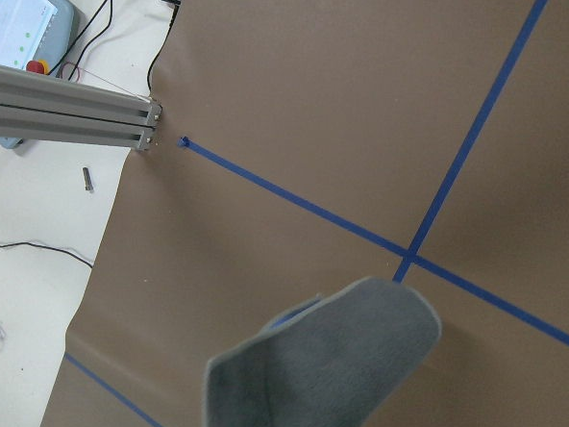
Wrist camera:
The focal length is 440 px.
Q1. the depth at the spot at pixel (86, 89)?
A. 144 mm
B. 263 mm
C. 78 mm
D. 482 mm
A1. D

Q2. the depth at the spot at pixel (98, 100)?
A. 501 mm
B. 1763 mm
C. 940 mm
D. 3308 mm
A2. A

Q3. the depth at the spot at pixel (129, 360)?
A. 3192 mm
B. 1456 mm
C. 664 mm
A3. C

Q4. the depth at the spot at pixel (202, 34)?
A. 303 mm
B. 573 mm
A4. B

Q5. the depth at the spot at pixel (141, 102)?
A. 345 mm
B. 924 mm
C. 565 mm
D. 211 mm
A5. C

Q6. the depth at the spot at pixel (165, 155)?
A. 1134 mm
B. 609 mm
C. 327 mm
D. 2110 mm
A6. B

